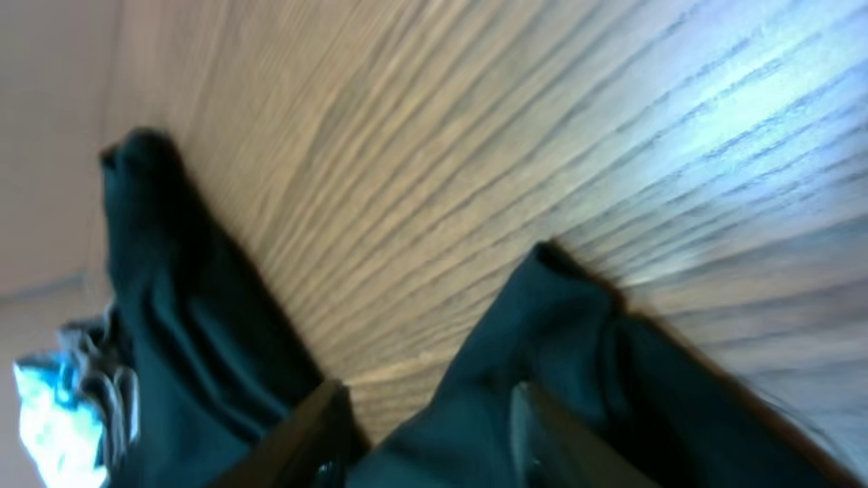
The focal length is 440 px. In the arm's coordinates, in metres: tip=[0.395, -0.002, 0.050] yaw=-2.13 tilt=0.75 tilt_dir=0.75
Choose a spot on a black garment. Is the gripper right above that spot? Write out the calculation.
Black garment: pixel (224, 366)
Where the gripper would land: (551, 323)
Offset right in the image ≈ -0.203 m
Offset up in the image ≈ -0.086 m
Image right, in the arm's axes = (cos(yaw), sin(yaw)) = (cos(-2.13), sin(-2.13)) = (-0.531, -0.848)
Image up, in the arm's axes = (-sin(yaw), cos(yaw)) = (0.848, -0.531)
Move = offset right * image right + offset up * image up = -0.203 * (-0.531, -0.848) + (-0.086) * (0.848, -0.531) = (0.035, 0.218) m
New position = tip + move = (0.395, -0.002) + (0.035, 0.218) = (0.430, 0.216) m
Length of the move = sqrt(0.035^2 + 0.218^2) = 0.221 m
Lined up (within 0.02 m)? 0.221 >= 0.02, so no
